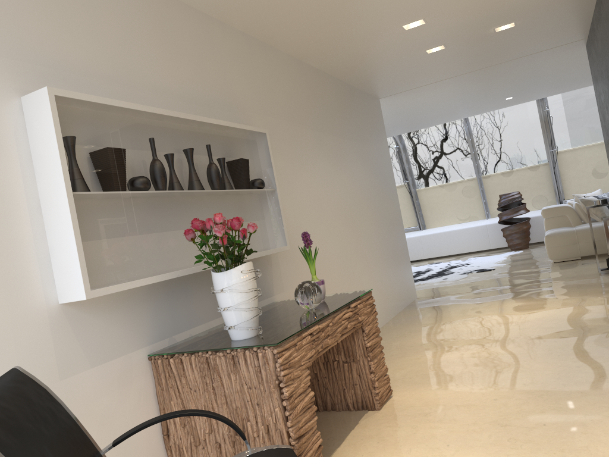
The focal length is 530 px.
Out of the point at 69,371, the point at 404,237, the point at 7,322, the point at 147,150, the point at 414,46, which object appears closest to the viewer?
the point at 7,322

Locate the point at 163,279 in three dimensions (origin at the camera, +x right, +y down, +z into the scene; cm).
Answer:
(-72, 26, 268)

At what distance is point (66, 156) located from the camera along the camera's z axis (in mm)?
2273

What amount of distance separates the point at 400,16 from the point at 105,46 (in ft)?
8.87

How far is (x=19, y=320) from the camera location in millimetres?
2131

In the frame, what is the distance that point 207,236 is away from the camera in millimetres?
2725

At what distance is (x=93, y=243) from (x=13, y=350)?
1.72 feet

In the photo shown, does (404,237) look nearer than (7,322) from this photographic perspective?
No

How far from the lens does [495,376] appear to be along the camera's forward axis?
363 centimetres

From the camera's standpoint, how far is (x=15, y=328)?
2112mm

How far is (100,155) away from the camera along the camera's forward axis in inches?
96.3

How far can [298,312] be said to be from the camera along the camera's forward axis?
321 centimetres

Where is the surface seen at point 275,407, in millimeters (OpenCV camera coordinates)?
(-132, 819, 2410)

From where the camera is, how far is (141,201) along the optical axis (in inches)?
104

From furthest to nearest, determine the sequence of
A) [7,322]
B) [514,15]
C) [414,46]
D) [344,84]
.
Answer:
[344,84] → [414,46] → [514,15] → [7,322]

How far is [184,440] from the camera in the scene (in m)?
2.65

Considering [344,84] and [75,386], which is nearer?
[75,386]

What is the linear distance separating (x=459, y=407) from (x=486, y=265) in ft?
22.3

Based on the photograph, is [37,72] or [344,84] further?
[344,84]

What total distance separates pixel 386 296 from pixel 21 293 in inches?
187

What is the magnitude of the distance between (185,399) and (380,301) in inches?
149

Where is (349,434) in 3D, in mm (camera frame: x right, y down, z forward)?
(265, 1217, 3115)

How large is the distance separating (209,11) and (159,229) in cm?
188
